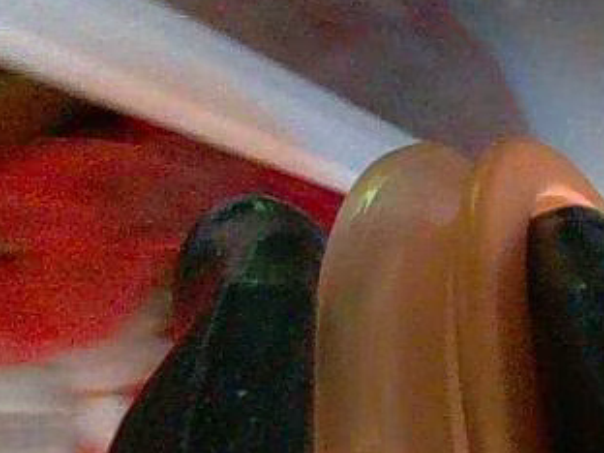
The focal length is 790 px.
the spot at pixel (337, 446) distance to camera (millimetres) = 74
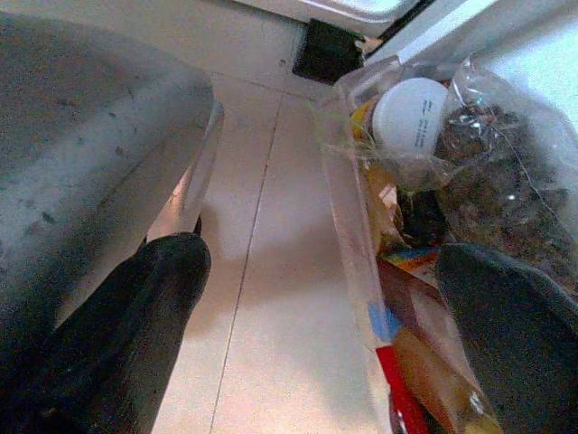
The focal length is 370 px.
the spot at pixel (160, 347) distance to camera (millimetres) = 74
